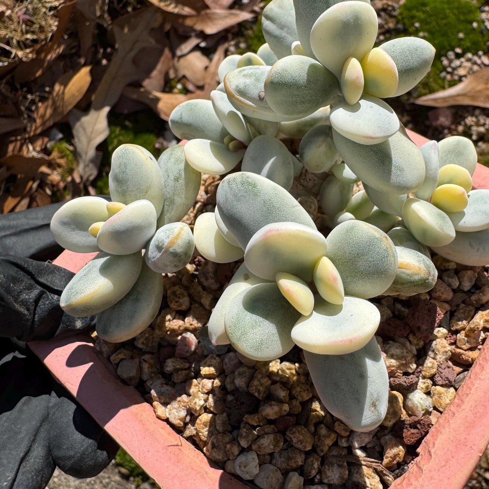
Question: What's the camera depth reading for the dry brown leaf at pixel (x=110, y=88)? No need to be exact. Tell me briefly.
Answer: Close to 15 inches.

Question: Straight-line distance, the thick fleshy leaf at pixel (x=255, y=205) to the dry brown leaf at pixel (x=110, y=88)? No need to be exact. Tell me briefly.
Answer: Close to 8 inches.

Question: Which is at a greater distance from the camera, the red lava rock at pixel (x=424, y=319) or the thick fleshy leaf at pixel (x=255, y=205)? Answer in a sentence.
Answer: That would be the red lava rock.

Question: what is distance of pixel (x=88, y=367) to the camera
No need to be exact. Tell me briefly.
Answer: Looks like 10 inches.

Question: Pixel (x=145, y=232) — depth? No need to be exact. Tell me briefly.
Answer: About 9 inches from the camera.

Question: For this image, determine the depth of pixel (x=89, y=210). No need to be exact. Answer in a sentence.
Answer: Its depth is about 9 inches.

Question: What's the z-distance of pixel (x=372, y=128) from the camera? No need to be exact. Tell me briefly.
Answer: 8 inches, roughly.

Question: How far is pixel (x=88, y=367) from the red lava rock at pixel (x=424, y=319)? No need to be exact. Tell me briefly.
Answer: ~4 inches

